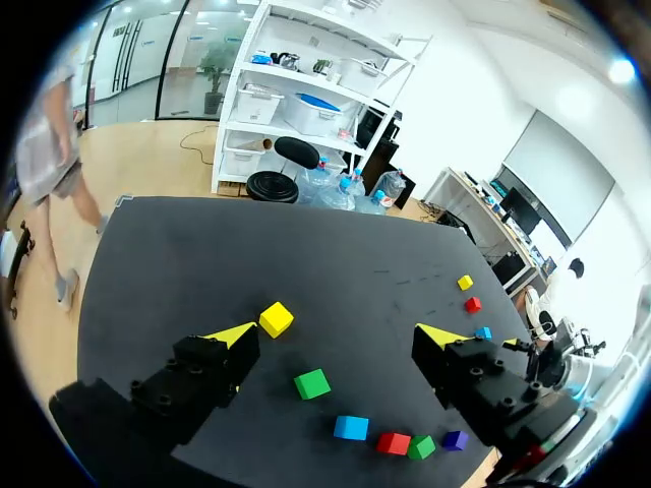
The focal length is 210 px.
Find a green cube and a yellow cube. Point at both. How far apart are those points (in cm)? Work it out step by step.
Green cube: at (312, 385), depth ~ 20.5 cm
Yellow cube: at (277, 317), depth ~ 24.6 cm
Gap across the image ~ 8.4 cm
Depth gap = 24.6 - 20.5 = 4.1 cm
Straight-line distance = sqrt(gap across the image**2 + depth gap**2) = sqrt(8.4**2 + 4.1**2) = 9.3 cm
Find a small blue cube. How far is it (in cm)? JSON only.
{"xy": [349, 427], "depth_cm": 18.0}
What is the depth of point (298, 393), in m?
0.22
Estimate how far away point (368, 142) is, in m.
1.64
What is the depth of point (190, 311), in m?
0.22
